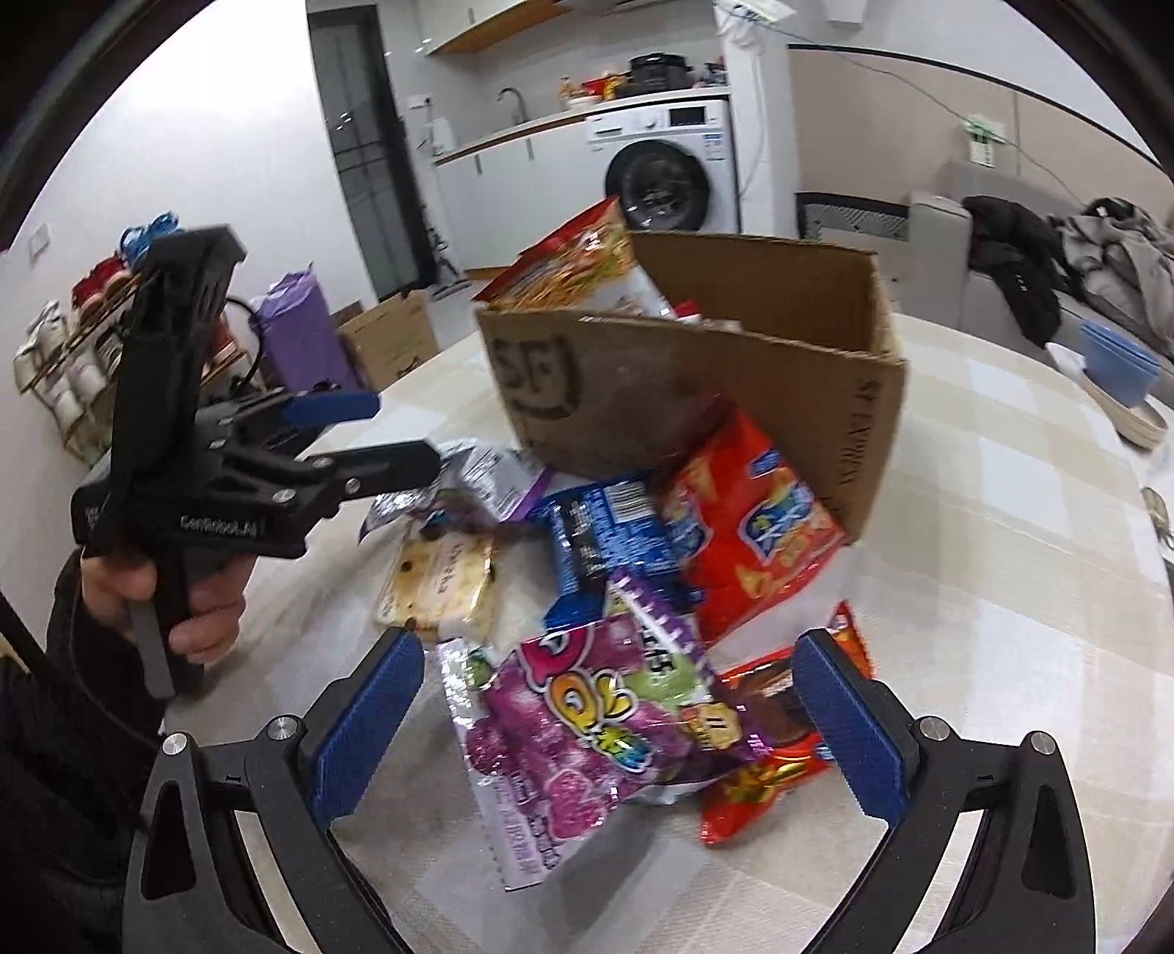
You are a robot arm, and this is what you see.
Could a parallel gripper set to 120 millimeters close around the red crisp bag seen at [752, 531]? Yep
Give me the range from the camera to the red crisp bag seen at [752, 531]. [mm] It's 159 millimeters away.
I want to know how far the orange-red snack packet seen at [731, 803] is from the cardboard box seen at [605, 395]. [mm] Looks like 173 millimeters.
